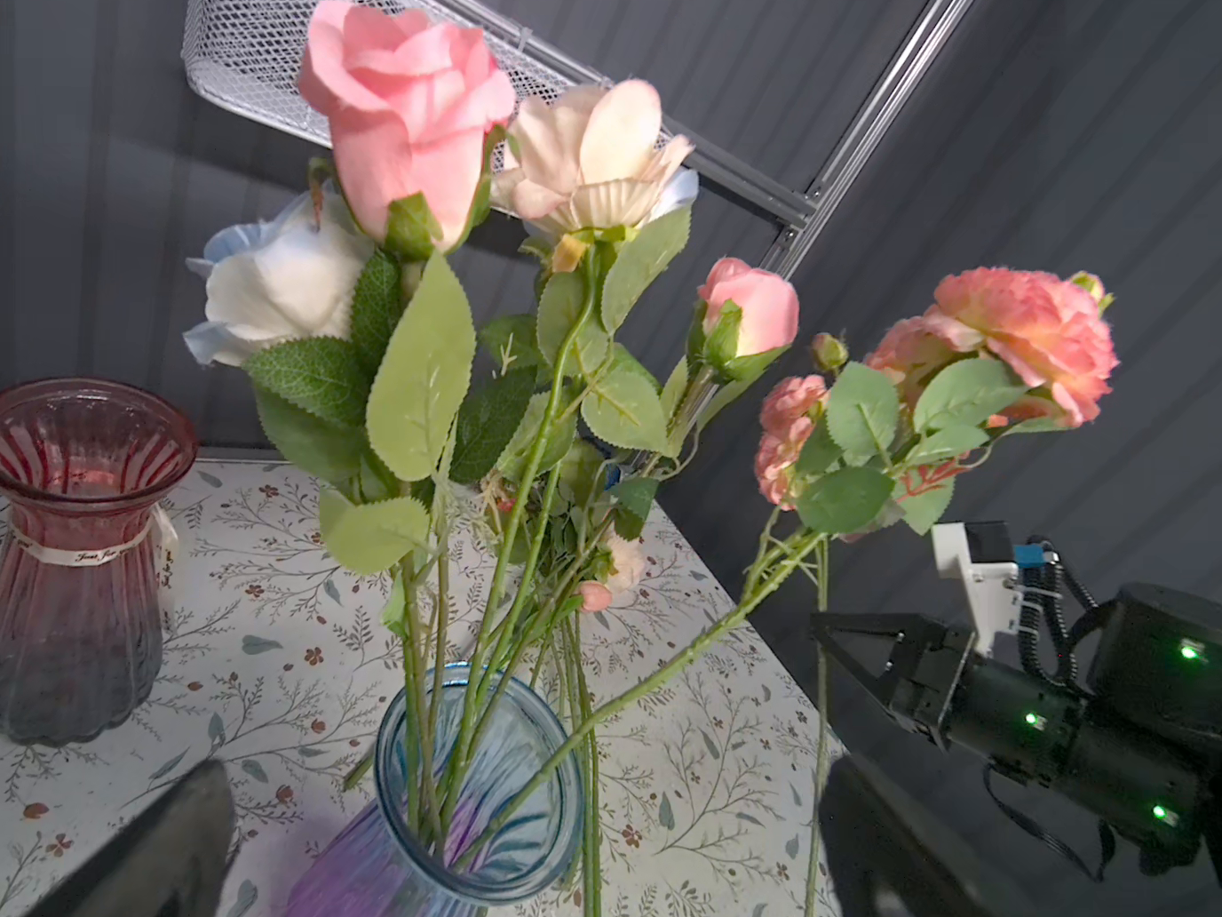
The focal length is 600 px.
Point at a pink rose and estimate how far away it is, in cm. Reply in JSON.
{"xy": [410, 91], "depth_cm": 15.1}
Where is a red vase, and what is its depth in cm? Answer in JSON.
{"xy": [78, 446], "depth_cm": 34.7}
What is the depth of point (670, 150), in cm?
25.1
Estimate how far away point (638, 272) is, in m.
0.266
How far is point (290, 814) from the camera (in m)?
0.423
